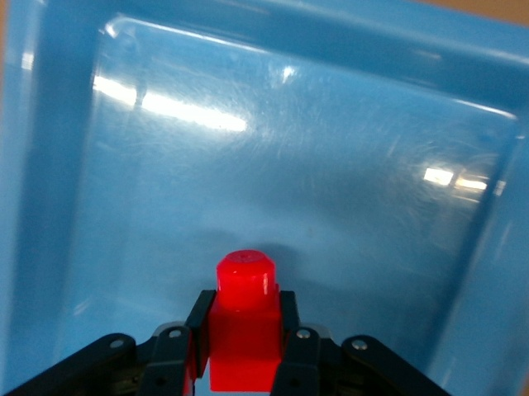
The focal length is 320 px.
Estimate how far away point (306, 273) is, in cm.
17.9
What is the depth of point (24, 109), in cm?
14.7
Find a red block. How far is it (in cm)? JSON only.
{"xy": [245, 313], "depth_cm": 13.6}
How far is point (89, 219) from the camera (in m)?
0.180
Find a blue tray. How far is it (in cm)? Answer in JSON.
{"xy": [340, 138], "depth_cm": 16.5}
